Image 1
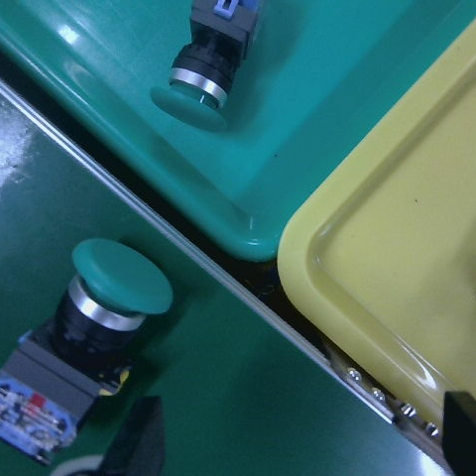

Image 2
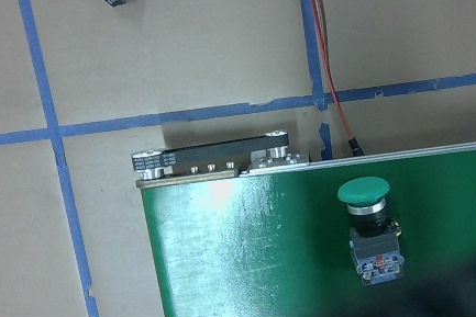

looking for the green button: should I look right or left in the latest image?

Right.

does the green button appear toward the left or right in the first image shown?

Left.

